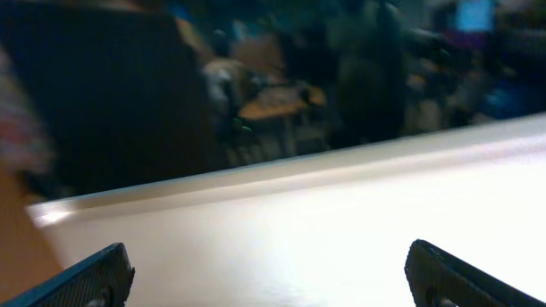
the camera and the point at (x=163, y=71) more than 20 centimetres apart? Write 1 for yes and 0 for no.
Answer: 1
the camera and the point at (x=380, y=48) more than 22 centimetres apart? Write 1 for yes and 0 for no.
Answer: 1
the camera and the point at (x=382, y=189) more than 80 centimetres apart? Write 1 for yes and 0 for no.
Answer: 0
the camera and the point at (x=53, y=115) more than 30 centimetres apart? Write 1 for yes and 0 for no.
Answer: 1
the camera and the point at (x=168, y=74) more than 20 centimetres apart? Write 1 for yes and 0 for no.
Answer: 1
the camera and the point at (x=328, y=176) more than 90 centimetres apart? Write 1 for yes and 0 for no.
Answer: 0
